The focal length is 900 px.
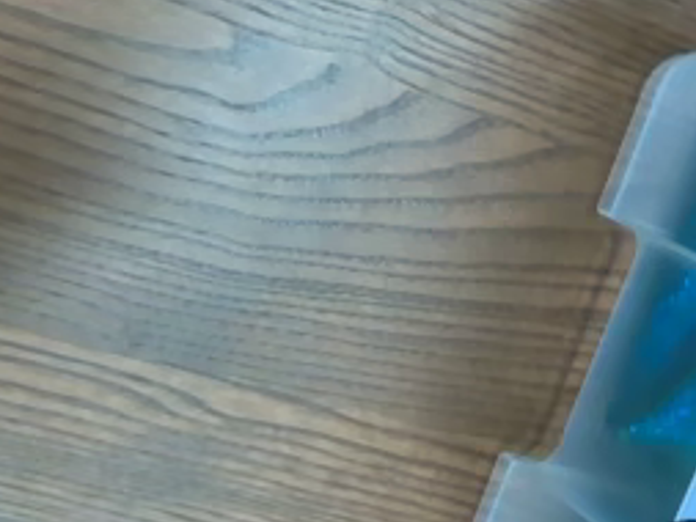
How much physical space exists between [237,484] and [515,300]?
128 millimetres

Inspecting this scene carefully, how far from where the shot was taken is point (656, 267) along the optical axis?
0.368m

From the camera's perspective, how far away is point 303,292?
0.330 meters

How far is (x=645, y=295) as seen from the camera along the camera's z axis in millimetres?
370

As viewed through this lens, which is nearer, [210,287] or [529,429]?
[210,287]

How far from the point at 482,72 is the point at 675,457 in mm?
161

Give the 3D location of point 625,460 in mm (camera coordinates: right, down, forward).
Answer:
(106, 78, 369)

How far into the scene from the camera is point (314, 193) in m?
0.322

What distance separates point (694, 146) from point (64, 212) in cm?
23.3

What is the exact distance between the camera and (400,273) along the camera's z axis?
0.340 m

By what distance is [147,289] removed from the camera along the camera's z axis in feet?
1.019

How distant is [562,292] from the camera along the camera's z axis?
365 mm

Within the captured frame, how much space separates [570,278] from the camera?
0.365m

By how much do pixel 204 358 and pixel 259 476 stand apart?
0.054 meters

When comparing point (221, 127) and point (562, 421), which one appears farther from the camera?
point (562, 421)

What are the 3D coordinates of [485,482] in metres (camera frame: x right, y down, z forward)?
(0.054, 0.089, 0.375)

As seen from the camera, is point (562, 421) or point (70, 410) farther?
point (562, 421)

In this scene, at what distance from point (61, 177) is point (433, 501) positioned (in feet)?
0.643

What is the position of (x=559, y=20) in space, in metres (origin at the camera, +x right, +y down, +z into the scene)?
(0.075, -0.088, 0.337)

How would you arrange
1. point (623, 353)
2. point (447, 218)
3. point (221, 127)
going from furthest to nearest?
point (623, 353) > point (447, 218) > point (221, 127)

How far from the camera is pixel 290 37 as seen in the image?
30.6 centimetres

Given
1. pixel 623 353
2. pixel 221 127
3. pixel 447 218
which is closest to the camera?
pixel 221 127
